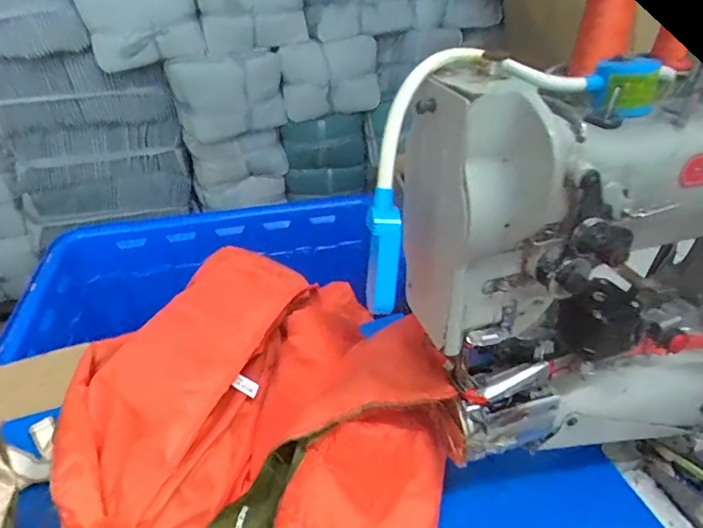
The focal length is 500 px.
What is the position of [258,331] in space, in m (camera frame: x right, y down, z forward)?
(-0.095, 0.069, 0.516)

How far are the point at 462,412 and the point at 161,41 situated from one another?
5.057 feet

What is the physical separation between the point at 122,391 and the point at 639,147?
1.571 ft

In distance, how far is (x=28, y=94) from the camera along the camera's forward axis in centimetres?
158.0

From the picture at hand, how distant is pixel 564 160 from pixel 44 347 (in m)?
1.130

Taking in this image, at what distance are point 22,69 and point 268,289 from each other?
4.702 ft

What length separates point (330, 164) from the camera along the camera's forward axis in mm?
2000

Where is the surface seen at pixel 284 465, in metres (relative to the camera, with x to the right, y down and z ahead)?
(-0.057, 0.172, 0.430)

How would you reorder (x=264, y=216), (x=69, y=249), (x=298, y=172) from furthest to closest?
(x=298, y=172) > (x=264, y=216) > (x=69, y=249)

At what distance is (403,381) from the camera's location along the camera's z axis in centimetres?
40.6

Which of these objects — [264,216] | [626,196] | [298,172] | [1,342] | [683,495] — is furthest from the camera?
[298,172]

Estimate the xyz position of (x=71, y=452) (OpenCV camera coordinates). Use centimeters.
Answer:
(-25.4, 17.1, 45.7)

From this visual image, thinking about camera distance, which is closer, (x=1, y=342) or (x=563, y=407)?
(x=563, y=407)

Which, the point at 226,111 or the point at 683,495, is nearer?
the point at 683,495

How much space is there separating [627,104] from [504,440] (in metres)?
0.263

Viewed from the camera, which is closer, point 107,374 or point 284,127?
point 107,374

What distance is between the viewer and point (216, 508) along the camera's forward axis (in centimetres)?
45.6

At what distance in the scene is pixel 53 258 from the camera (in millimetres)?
1288

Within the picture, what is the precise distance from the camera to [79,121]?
167.7 centimetres

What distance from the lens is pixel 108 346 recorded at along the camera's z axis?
577 mm

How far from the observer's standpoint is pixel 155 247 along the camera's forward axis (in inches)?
54.81

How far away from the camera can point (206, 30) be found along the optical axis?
5.079 feet

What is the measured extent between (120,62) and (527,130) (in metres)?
1.637
